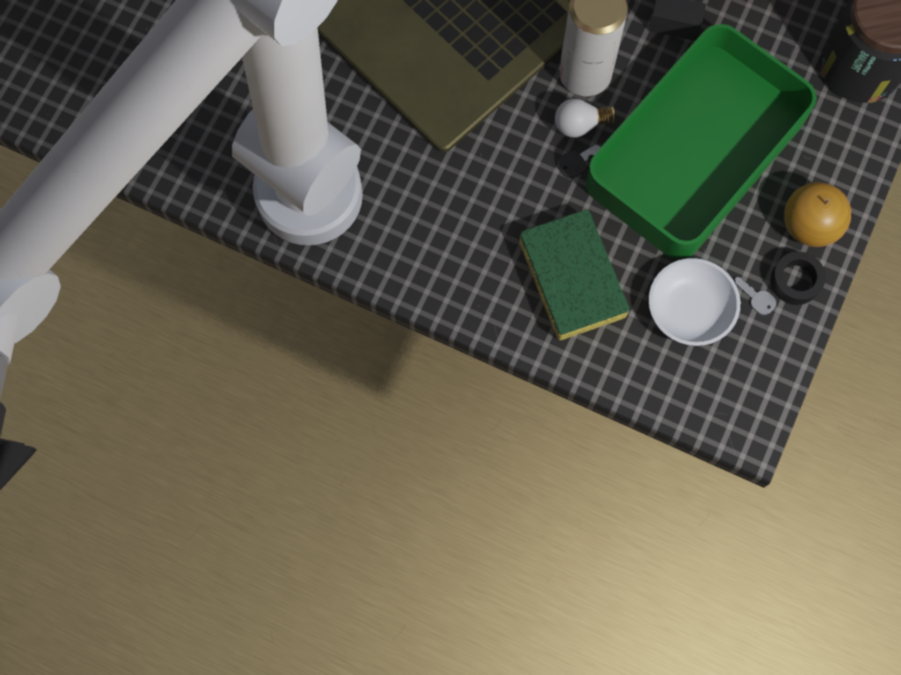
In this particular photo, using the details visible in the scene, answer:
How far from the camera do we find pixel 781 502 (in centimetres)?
201.5

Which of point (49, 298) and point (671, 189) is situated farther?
point (671, 189)

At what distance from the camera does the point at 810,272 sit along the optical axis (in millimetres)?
1231

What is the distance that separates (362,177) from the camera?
4.156 ft

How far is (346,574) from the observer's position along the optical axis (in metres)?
1.992

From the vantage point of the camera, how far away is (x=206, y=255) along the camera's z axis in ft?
7.006

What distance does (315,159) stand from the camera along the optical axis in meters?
1.115

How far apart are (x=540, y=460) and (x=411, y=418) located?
0.218 metres

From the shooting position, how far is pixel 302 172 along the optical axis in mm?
1117

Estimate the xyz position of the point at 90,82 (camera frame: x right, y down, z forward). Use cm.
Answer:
(-36.6, -25.9, 129.7)

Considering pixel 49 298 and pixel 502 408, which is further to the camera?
pixel 502 408

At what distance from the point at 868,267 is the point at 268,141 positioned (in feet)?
4.386

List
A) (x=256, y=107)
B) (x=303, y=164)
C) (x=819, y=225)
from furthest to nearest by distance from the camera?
(x=819, y=225)
(x=303, y=164)
(x=256, y=107)

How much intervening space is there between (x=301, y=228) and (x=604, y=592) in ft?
3.248

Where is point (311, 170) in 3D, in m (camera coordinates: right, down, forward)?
(-0.121, -0.146, 1.114)

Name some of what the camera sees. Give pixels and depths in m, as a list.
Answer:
- key [575,162]: 1.265 m

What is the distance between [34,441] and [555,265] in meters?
1.162

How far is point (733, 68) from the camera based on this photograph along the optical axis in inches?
50.82
